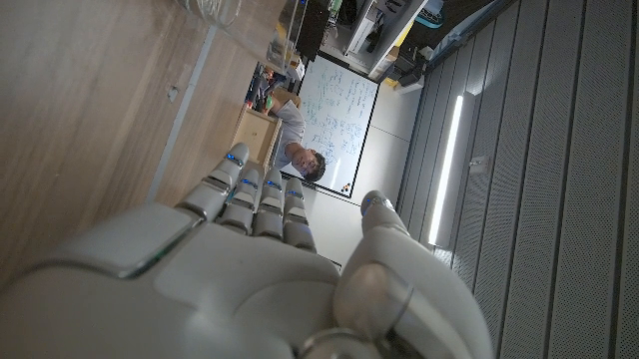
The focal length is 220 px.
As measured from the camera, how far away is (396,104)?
252.6 cm

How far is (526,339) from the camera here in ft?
3.641

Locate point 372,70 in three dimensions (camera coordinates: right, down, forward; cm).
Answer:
(57.7, -105.9, 221.0)

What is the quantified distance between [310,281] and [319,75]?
7.552 ft

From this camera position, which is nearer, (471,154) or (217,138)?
(217,138)

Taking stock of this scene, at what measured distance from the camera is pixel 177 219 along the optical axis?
0.230 feet

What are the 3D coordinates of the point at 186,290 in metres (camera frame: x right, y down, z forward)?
(-0.031, 0.024, 0.053)

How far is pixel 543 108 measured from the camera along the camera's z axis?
4.367 ft

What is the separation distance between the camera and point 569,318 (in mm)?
991

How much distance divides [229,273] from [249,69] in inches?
20.59

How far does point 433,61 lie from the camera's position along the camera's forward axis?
251.3cm

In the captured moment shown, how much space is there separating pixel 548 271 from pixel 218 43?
64.24 inches

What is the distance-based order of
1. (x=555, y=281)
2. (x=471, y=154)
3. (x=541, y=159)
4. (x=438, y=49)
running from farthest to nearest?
(x=438, y=49) > (x=471, y=154) > (x=541, y=159) > (x=555, y=281)

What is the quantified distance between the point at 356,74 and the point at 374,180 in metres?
1.035

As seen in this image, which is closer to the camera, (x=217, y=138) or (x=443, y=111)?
(x=217, y=138)

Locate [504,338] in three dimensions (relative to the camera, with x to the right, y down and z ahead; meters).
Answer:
(1.025, 0.769, 1.197)

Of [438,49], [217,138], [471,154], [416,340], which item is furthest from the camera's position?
[438,49]

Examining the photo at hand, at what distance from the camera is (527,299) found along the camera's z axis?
1.152m

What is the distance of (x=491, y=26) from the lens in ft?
6.263

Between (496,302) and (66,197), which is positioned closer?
(66,197)

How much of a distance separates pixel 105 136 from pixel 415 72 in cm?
262.1

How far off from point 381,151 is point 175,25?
7.921 feet

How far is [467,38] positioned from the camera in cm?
215.8
